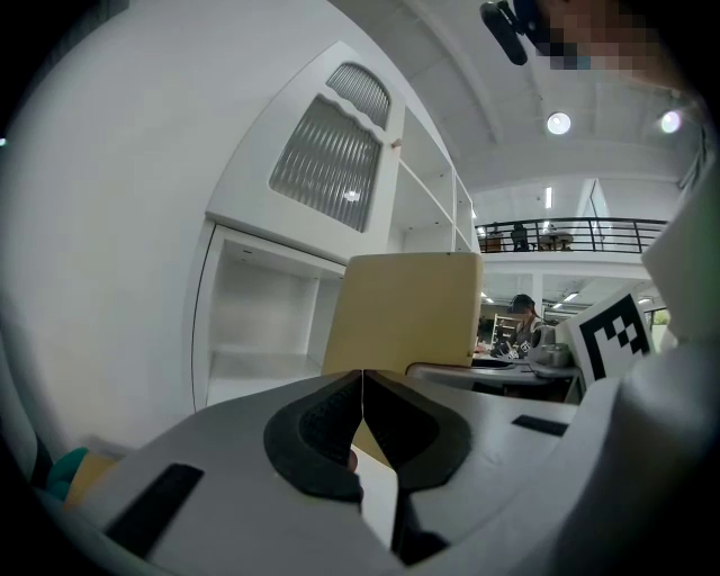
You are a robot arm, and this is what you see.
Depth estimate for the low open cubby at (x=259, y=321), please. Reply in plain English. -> It's roughly 39.2 cm from the lens.
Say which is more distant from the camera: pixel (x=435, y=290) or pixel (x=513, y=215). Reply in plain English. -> Pixel (x=513, y=215) is farther.
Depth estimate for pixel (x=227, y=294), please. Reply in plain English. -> Pixel (x=227, y=294) sits about 33.9 cm away.
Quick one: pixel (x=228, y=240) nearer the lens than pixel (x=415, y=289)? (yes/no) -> no
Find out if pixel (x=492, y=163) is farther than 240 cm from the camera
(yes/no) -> yes
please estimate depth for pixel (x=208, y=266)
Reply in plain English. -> Around 16.1 cm.
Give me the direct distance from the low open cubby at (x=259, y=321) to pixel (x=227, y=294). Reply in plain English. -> About 10.3 cm, straight-line.
